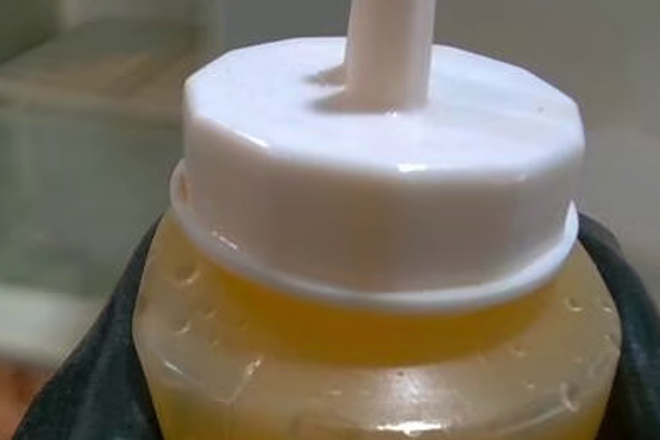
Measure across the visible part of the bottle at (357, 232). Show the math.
True size: about 4.1 cm
Opposite edges: (146, 272), (572, 193)
Apparent size = sqrt((572 - 146)^2 + (272 - 193)^2) = 433 px
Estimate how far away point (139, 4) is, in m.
0.856
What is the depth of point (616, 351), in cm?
6.1
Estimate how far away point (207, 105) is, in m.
0.061
